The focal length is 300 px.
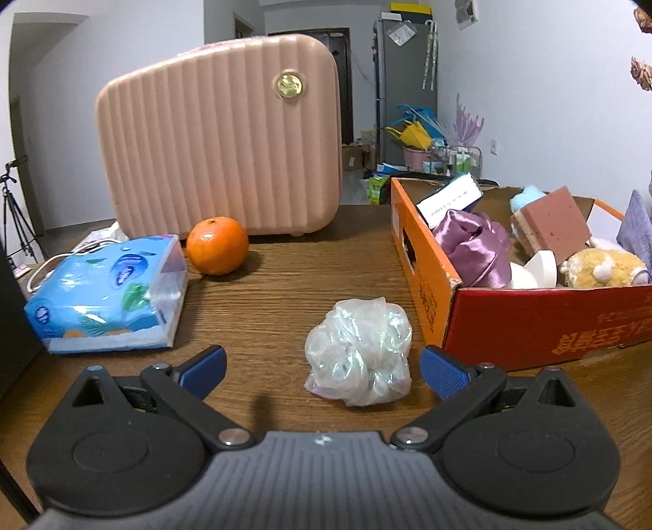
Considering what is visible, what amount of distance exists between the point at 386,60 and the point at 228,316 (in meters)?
2.85

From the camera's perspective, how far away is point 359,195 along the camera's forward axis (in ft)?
9.85

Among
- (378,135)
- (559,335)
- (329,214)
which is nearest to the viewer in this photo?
(559,335)

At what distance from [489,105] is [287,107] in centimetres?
178.0

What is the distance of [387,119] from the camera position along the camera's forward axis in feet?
8.23

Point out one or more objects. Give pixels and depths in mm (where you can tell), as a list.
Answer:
- yellow plush toy (599, 265)
- soft tissue pack (106, 294): 184 mm
- wooden table (277, 285): 277 mm
- purple satin scrunchie (475, 245): 191 mm
- ribbed pink case (220, 139): 288 mm

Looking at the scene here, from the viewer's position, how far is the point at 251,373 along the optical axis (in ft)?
0.62

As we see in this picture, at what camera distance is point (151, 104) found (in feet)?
0.86

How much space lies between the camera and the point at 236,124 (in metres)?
0.28

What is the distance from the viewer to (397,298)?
0.834 feet

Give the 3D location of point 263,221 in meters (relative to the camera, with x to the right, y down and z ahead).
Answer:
(-0.069, -0.059, 0.339)

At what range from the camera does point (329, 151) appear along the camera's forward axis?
0.30 metres

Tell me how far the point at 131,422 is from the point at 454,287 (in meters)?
0.14

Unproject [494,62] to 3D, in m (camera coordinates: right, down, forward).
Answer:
(0.980, -1.207, 1.236)

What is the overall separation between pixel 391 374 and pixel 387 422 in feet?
0.10

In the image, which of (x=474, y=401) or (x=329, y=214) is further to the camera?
(x=329, y=214)

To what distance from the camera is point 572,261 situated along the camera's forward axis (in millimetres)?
220

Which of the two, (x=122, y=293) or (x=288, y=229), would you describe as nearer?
(x=122, y=293)
